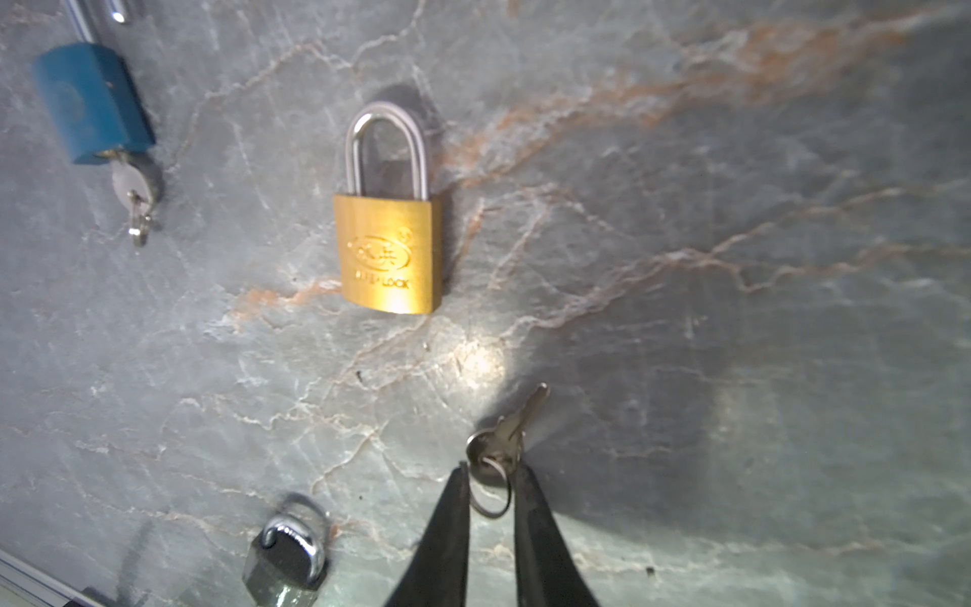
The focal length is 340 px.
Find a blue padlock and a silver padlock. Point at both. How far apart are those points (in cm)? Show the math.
Blue padlock: pixel (102, 108), depth ≈ 9.3 cm
Silver padlock: pixel (284, 576), depth ≈ 13.1 cm
Offset across the image ≈ 15.3 cm
Depth offset = 13.1 − 9.3 = 3.8 cm
Total distance = √(offset across the image² + depth offset²) = √(15.3² + 3.8²) = 15.8 cm
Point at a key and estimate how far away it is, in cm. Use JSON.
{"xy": [497, 443], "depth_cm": 9.4}
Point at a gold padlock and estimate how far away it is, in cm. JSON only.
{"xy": [389, 232], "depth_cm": 7.5}
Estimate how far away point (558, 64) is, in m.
0.065
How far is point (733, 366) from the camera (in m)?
0.071
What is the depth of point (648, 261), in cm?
7.0
